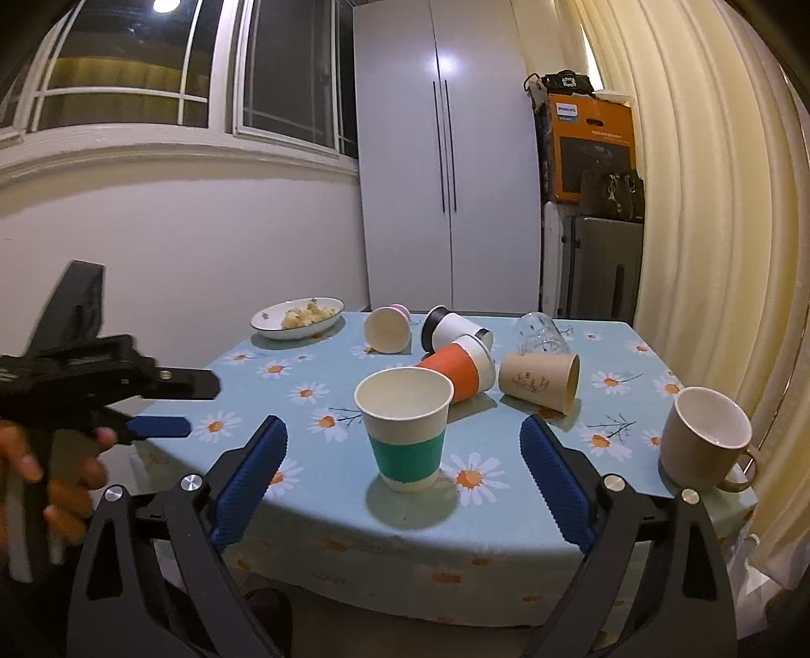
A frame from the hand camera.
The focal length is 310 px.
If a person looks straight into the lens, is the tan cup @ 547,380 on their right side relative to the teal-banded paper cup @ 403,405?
no
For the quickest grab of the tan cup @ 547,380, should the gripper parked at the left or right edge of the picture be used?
right
